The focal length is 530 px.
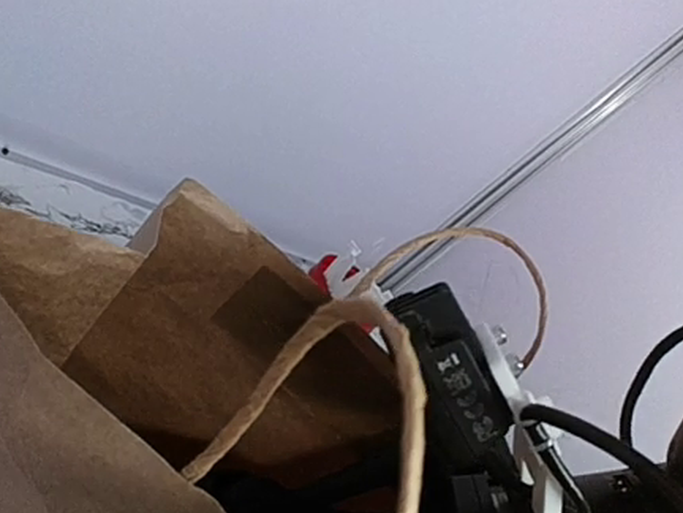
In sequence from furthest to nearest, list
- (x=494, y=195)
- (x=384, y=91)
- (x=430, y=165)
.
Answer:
(x=494, y=195) > (x=430, y=165) > (x=384, y=91)

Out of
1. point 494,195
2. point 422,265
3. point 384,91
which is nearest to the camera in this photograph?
point 384,91

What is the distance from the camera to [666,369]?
2.330ft

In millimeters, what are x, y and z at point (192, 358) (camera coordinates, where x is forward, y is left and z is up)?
(242, 71, -47)

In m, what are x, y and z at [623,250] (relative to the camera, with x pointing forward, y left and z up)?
(0.815, -0.474, 0.017)

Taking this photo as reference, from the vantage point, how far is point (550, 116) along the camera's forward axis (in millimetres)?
900

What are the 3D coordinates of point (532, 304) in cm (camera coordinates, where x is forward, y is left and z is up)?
(90.3, -33.7, -8.2)

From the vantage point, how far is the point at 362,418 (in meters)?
0.24

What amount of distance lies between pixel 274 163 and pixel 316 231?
18.4cm

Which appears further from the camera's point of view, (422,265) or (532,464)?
(422,265)

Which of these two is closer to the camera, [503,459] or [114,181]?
[503,459]

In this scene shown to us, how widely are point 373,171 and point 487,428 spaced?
74.2 centimetres

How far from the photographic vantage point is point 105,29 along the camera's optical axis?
1.741 ft

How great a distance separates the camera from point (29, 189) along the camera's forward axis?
1.806 ft

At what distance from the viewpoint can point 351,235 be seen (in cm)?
96.5

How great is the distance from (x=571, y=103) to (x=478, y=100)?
0.21 metres

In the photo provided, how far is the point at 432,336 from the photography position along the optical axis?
0.15 metres

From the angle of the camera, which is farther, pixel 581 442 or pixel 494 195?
pixel 494 195

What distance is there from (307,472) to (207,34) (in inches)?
20.48

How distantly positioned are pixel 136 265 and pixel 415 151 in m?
0.70

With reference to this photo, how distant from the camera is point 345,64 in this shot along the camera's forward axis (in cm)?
68.7

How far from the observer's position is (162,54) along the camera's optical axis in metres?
0.58

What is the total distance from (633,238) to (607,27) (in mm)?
363
